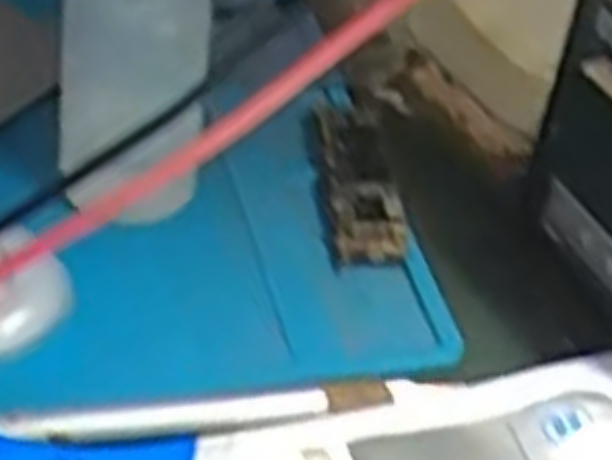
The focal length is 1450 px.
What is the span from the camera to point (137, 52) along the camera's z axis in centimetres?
33.4

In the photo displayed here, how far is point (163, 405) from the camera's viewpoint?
0.319 metres

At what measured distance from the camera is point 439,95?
0.427 metres

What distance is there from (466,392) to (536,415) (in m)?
0.017

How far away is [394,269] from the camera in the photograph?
1.192 feet

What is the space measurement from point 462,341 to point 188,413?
71 mm

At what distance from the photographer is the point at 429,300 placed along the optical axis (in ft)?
1.181

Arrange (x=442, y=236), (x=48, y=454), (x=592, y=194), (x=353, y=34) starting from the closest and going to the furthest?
(x=353, y=34) → (x=48, y=454) → (x=592, y=194) → (x=442, y=236)

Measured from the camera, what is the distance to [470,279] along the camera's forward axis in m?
0.367

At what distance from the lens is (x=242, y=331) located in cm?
33.8

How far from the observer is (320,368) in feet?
1.101

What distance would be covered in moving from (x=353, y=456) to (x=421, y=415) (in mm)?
21

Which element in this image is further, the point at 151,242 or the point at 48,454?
the point at 151,242

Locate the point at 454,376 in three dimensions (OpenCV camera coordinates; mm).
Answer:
(35, 34, 343)

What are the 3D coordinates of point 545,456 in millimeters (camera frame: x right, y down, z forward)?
(52, 50, 319)

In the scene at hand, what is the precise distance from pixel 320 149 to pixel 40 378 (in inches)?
4.25

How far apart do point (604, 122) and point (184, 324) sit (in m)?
0.106

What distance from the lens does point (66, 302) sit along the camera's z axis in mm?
337

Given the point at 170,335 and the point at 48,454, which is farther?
the point at 170,335

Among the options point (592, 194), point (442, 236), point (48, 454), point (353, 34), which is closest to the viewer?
point (353, 34)

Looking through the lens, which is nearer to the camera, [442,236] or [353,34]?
[353,34]

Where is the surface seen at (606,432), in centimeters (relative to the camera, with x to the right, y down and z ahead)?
(6.7, 4.5, 32.5)

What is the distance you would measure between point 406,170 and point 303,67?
128 mm
